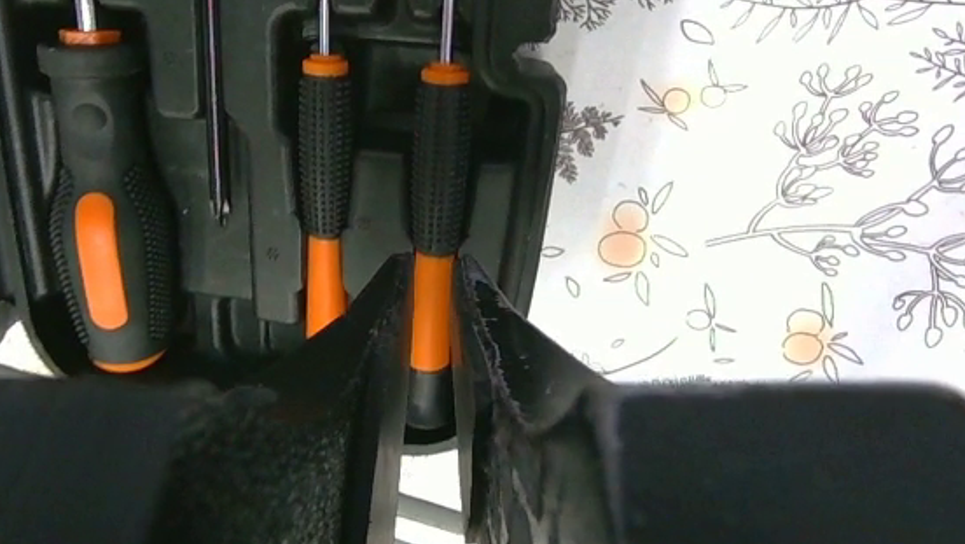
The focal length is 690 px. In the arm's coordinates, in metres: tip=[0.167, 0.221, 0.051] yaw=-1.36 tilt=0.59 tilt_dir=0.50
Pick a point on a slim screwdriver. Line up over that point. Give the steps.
Slim screwdriver: pixel (441, 125)
Going straight down, the gripper lands at: (444, 245)
Error right in the image ≈ -0.001 m
Error up in the image ≈ 0.030 m
Image right, in the arm's axes = (cos(yaw), sin(yaw)) = (cos(-1.36), sin(-1.36)) = (0.209, -0.978)
Image up, in the arm's axes = (-sin(yaw), cos(yaw)) = (0.978, 0.209)
Move = error right × image right + error up × image up = -0.001 × (0.209, -0.978) + 0.030 × (0.978, 0.209) = (0.029, 0.007) m
Target = tip + move = (0.167, 0.221) + (0.029, 0.007) = (0.196, 0.228) m
Distance to move = √(0.029² + 0.007²) = 0.030 m
Lined up before moving (within 0.02 m)? 0.030 ≥ 0.02, so no
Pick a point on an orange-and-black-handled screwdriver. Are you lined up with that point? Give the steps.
Orange-and-black-handled screwdriver: pixel (326, 153)
Going straight down, the gripper lands at: (444, 245)
Error right in the image ≈ -0.029 m
Error up in the image ≈ 0.021 m
Image right, in the arm's axes = (cos(yaw), sin(yaw)) = (cos(-1.36), sin(-1.36)) = (0.209, -0.978)
Image up, in the arm's axes = (-sin(yaw), cos(yaw)) = (0.978, 0.209)
Move = error right × image right + error up × image up = -0.029 × (0.209, -0.978) + 0.021 × (0.978, 0.209) = (0.014, 0.033) m
Target = tip + move = (0.167, 0.221) + (0.014, 0.033) = (0.181, 0.254) m
Distance to move = √(0.014² + 0.033²) = 0.036 m
Lined up (within 0.02 m)? 0.036 ≥ 0.02, so no
